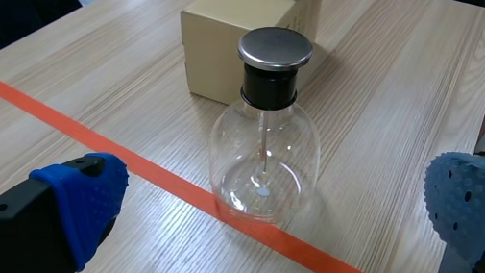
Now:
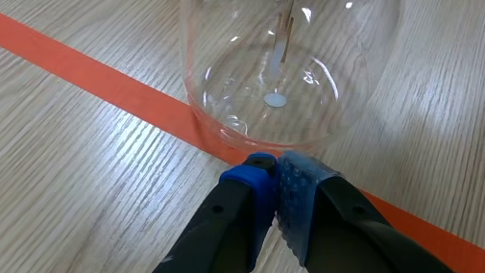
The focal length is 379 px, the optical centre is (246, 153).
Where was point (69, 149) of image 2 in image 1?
[146, 217]
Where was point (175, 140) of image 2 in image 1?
[204, 214]
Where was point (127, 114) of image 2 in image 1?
[178, 199]
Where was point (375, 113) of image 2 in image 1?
[323, 200]
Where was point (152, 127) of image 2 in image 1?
[191, 206]
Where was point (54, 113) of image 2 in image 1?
[138, 197]
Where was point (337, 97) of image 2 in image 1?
[299, 188]
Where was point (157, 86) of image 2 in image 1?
[196, 183]
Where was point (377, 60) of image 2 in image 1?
[329, 167]
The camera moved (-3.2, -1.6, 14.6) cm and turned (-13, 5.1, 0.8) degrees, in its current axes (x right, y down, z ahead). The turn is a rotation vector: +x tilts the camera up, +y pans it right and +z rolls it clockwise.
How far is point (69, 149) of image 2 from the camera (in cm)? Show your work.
Same point in image 1: (146, 217)
Lens distortion: small
Without the rotation = (146, 217) rotated by (13, -5.1, -0.8) degrees = (111, 133)
Parallax in x = 111 - 69 = 42 px
Pixels from centre = 111 - 246 = -135 px
Depth = (focal length × move right - pixels from centre × move ahead) / parallax = (379 × (-3.2) - (-135) × 14.6) / 42 = (-1212.8 - (-1971)) / 42 = 758.2 / 42 = 18.1 cm
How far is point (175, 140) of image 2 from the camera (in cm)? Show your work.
Same point in image 1: (204, 214)
Lens distortion: small
Without the rotation = (204, 214) rotated by (13, -5.1, -0.8) degrees = (170, 128)
Parallax in y = 128 - 140 = -12 px
Pixels from centre = 128 - 153 = -25 px
Depth = (focal length × move down - pixels from centre × move ahead) / parallax = (379 × (-1.6) - (-25) × 14.6) / (-12) = (-606.4 - (-365)) / (-12) = -241.4 / (-12) = 20.1 cm
